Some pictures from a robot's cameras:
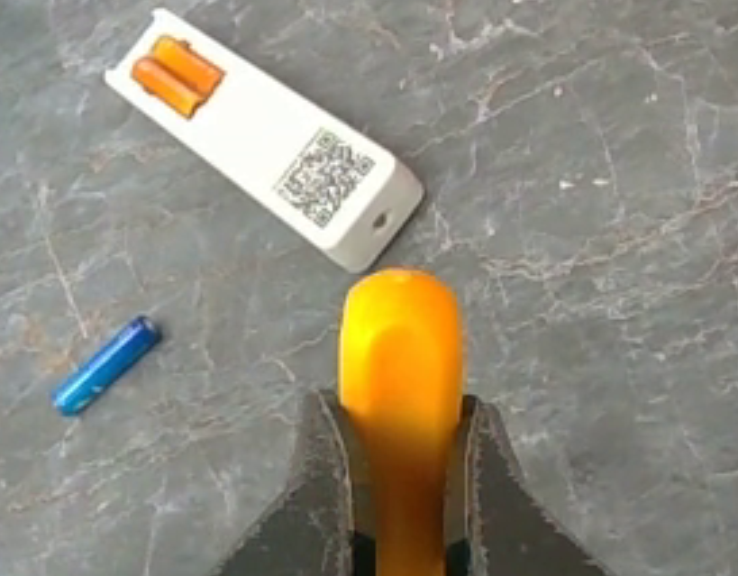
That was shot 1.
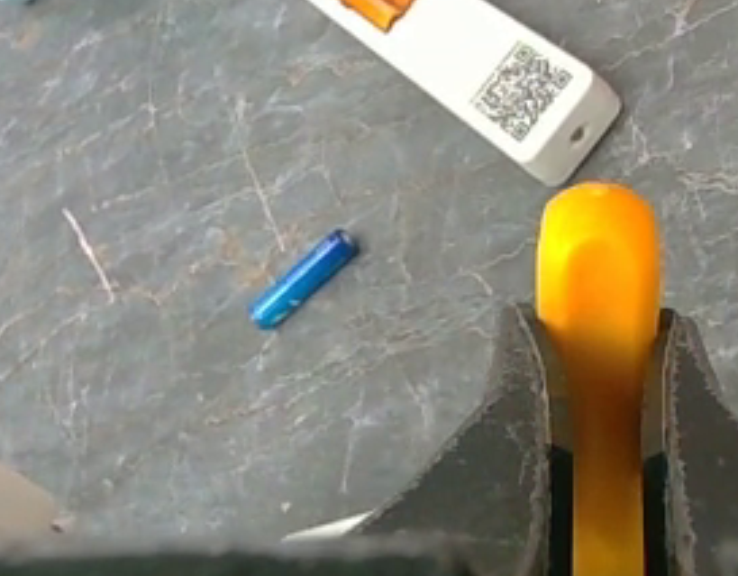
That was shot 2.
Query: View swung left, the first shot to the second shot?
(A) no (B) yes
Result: B
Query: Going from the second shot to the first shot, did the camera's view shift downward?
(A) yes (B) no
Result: B
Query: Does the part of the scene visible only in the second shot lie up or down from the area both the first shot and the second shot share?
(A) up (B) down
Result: B
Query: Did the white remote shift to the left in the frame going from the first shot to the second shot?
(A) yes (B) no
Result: B
